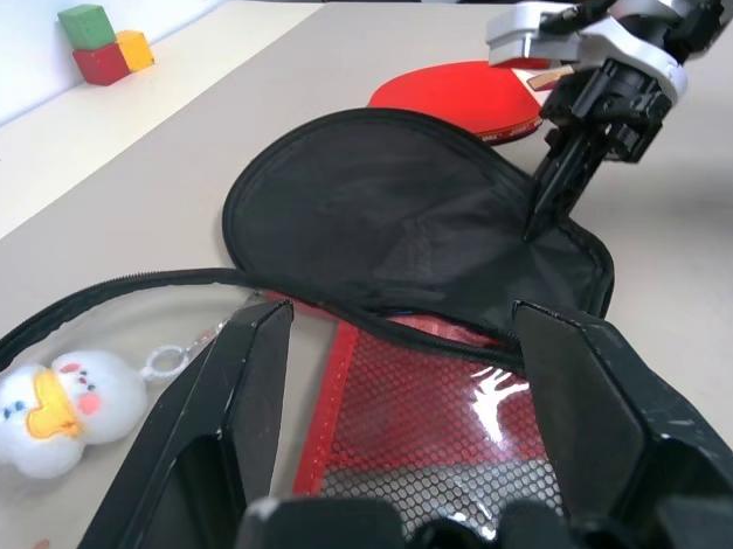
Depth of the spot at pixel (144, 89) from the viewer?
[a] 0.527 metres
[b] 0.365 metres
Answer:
a
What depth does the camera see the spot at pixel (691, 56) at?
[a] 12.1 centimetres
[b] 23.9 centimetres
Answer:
b
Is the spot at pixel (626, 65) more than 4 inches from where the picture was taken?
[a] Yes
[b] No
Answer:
a
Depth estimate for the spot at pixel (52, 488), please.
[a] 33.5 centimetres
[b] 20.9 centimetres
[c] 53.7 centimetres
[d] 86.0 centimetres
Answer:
b
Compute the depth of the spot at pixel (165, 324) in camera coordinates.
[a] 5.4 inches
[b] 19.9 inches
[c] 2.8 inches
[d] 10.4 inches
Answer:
d
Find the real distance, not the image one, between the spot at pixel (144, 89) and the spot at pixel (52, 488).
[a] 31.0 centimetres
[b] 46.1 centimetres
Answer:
b
